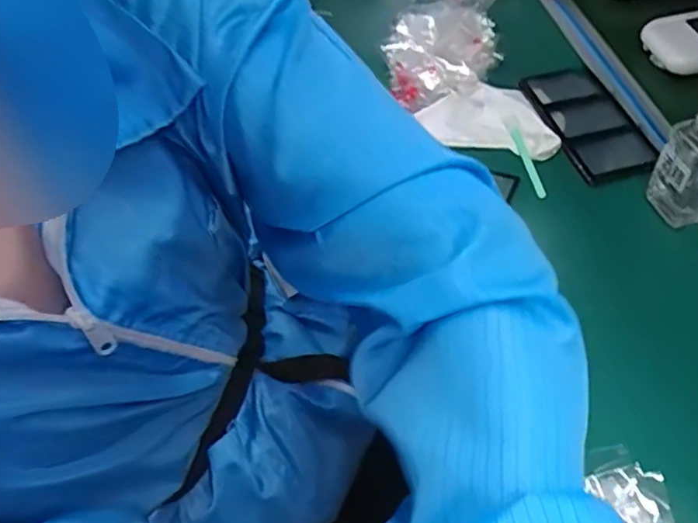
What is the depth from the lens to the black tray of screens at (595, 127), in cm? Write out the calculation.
Edge pixels: (554, 72), (628, 175)
Actual size across the view ~ 13.8 cm
Apparent size = sqrt((628 - 554)**2 + (175 - 72)**2) = 127 px
Focal length ~ 610 px
Distance = focal length * actual size / apparent size = 610 * 13.8 / 127 = 66.3 cm
